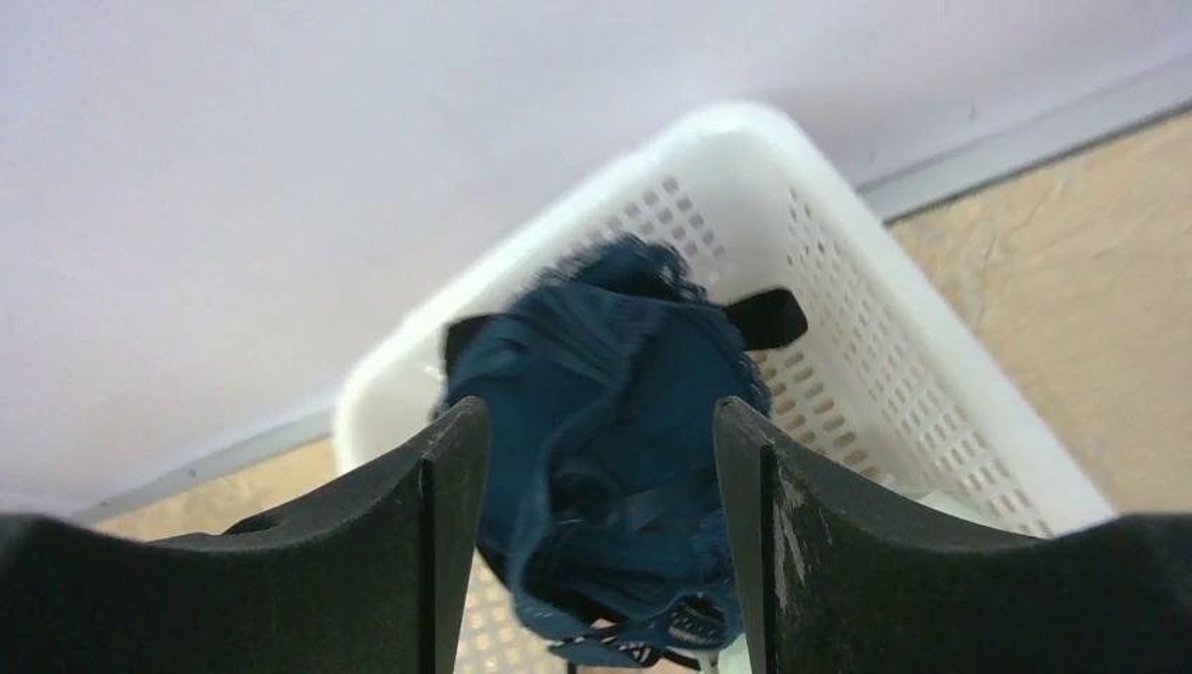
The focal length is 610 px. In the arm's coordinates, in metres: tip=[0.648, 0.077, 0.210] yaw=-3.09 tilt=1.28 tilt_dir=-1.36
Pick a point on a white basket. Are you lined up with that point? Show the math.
White basket: pixel (900, 400)
Spot straight below the gripper: (683, 445)
Offset right in the image ≈ 0.062 m
Offset up in the image ≈ 0.026 m
Image right, in the arm's axes = (cos(yaw), sin(yaw)) = (cos(-3.09), sin(-3.09)) = (-0.999, -0.052)
Image up, in the arm's axes = (-sin(yaw), cos(yaw)) = (0.052, -0.999)
Move = offset right × image right + offset up × image up = 0.062 × (-0.999, -0.052) + 0.026 × (0.052, -0.999) = (-0.061, -0.029) m
New position = tip + move = (0.648, 0.077) + (-0.061, -0.029) = (0.587, 0.048) m
Length of the move = √((-0.061)² + (-0.029)²) = 0.068 m
Lined up (within 0.02 m)? 0.068 ≥ 0.02, so no
